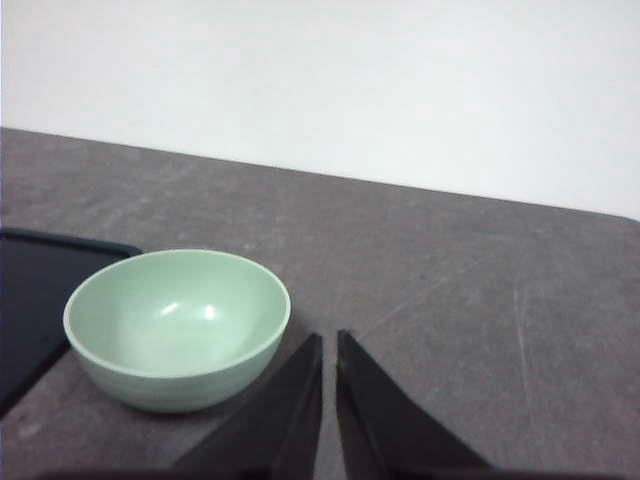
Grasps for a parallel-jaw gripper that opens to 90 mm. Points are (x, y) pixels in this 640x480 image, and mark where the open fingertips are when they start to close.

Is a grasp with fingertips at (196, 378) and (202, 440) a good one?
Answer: Yes

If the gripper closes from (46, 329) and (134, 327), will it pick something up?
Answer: Yes

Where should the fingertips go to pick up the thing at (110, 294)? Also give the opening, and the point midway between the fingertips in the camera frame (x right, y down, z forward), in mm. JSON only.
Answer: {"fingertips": [[25, 363], [131, 355]], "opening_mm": 58, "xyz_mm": [-151, 73, 276]}

